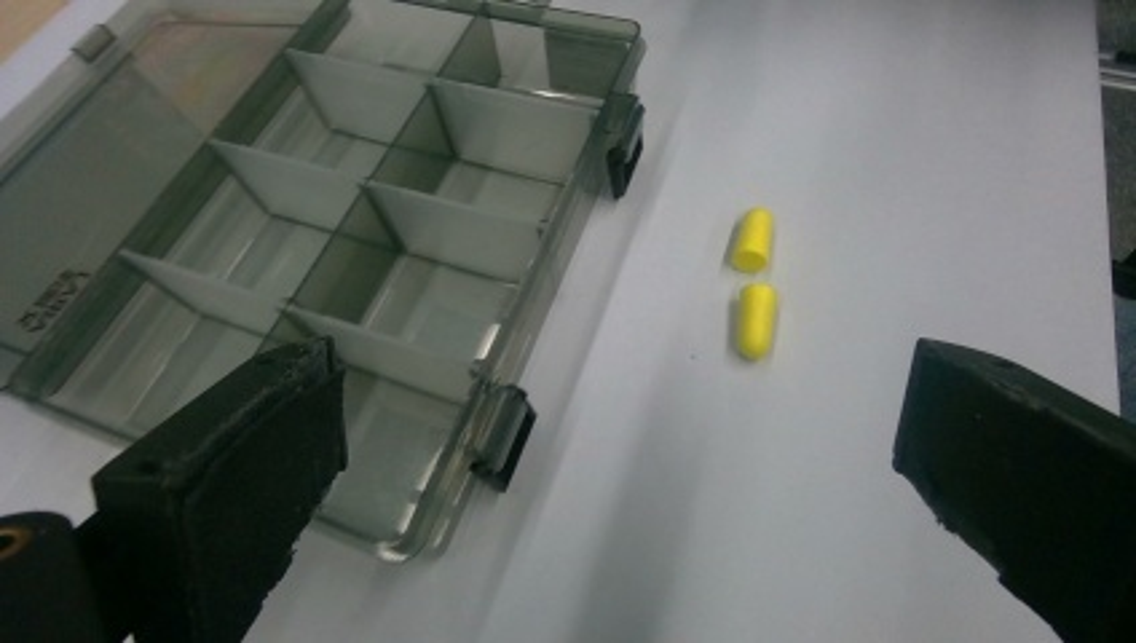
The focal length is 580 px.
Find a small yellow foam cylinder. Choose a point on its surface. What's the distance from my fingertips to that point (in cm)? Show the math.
Where the fingertips would meet: pixel (617, 360), depth ≈ 11.4 cm
Small yellow foam cylinder: pixel (759, 296), depth ≈ 19.4 cm
Forward = object depth - fingertip depth = 19.4 - 11.4 = 8.0 cm
Right of the fingertips ≈ 5.4 cm
Down from the fingertips ≈ -1.6 cm
Total distance = √(forward² + right² + down²) = √(8.0² + 5.4² + (-1.6)²) = 9.8 cm
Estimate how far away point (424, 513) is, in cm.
14.4
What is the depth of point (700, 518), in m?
0.18
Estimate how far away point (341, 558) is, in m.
0.18
